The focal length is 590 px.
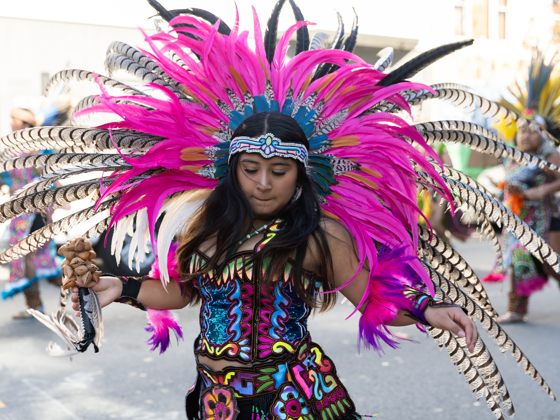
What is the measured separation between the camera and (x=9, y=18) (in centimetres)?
1181

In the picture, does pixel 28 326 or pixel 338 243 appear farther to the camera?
pixel 28 326

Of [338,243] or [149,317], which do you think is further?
[149,317]

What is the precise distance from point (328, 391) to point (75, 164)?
123 centimetres

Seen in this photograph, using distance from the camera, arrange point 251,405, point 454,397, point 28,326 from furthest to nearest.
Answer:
point 28,326, point 454,397, point 251,405

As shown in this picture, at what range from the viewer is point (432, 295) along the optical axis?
209 cm

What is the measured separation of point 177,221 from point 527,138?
15.1 ft

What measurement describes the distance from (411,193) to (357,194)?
0.69 ft

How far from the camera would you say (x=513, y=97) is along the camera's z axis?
14.8 m

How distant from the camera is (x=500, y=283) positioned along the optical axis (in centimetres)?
750

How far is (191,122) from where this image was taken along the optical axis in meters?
2.22

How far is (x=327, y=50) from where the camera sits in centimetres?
220

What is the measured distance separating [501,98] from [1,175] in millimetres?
5858

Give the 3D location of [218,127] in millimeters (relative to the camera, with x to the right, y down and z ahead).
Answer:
(-227, -306, 2203)

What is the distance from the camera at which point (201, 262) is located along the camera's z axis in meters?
2.03

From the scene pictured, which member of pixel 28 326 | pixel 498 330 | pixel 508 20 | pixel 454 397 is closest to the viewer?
pixel 498 330

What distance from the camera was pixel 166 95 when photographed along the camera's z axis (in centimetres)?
226

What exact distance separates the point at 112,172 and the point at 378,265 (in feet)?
3.41

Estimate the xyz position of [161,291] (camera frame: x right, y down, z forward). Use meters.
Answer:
(-0.44, 0.30, 2.19)

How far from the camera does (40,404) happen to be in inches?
155

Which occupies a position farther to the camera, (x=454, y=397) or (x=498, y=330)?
(x=454, y=397)

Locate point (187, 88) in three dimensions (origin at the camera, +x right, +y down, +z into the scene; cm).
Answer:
(-35, -46, 223)

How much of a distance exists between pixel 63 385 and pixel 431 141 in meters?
3.31
